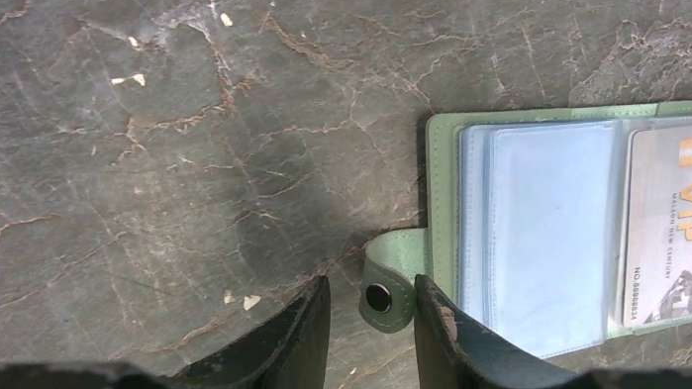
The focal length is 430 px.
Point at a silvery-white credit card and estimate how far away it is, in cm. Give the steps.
Pixel: (685, 184)
Edge pixels: (681, 317), (689, 125)
Apparent size = sqrt((689 - 681)^2 + (317 - 125)^2) = 192 px
Physical size: about 8.6 cm
Depth = focal length * physical size / apparent size = 430 * 8.6 / 192 = 19.3 cm
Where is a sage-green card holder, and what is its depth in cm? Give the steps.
Pixel: (580, 243)
Edge pixels: (562, 109), (574, 349)
Apparent size = sqrt((574 - 562)^2 + (349 - 109)^2) = 240 px
Physical size: about 9.7 cm
Depth = focal length * physical size / apparent size = 430 * 9.7 / 240 = 17.4 cm
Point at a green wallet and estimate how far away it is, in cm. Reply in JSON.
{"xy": [411, 251], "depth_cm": 16.1}
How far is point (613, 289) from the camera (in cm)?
17.8
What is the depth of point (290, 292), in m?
0.154
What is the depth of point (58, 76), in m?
0.121
